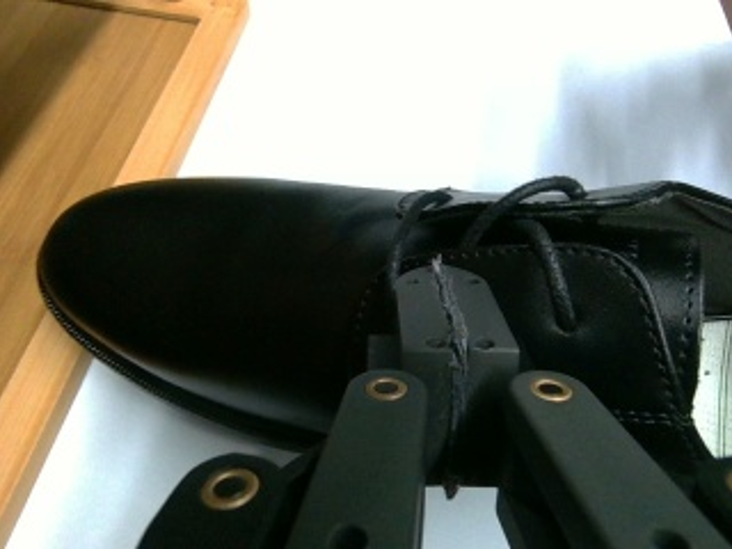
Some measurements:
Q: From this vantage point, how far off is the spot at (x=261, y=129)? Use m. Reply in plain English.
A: Somewhere near 0.248 m.
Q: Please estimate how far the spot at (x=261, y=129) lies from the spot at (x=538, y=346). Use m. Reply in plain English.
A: The distance is about 0.194 m.
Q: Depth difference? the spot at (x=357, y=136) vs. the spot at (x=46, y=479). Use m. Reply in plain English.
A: Around 0.065 m deeper.
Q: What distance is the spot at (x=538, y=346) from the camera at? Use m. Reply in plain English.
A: The camera is 0.097 m from the spot at (x=538, y=346).
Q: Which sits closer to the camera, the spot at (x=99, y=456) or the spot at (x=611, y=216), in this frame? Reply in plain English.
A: The spot at (x=611, y=216), it seems.
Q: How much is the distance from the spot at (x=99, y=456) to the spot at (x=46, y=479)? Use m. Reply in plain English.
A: ~0.018 m
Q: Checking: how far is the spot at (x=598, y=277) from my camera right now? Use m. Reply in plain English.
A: It's about 0.096 m away.
